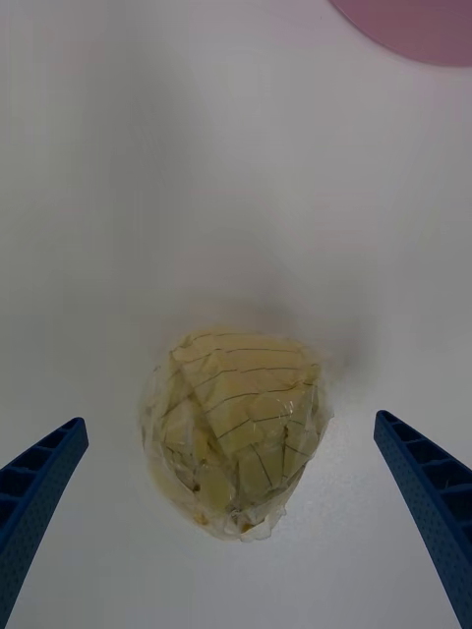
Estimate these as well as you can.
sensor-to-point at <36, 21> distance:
15.1 cm
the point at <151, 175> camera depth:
15.9 cm
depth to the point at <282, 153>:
16.1 cm
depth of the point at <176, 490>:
11.1 cm
